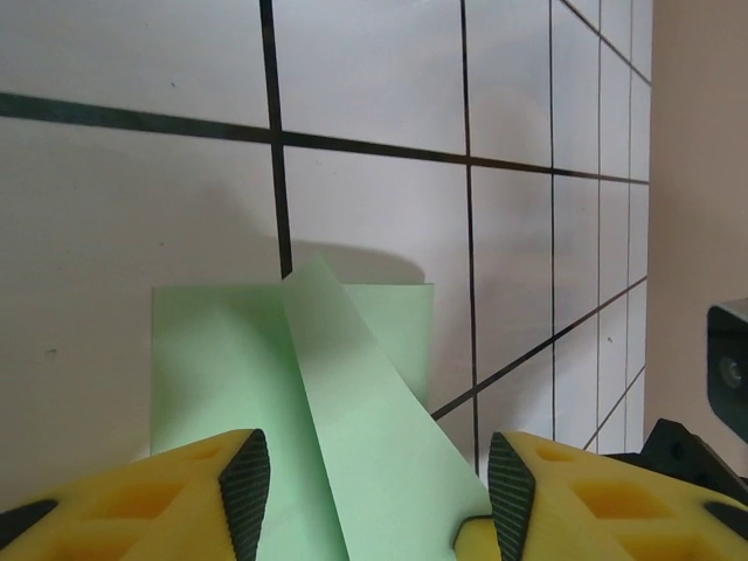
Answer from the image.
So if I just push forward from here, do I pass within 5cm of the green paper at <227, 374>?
Yes.
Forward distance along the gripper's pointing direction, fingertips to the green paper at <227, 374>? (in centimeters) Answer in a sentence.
Ignoring sideways offset, the green paper at <227, 374> is ahead of the fingertips along the gripper's pointing direction by 2.0cm.
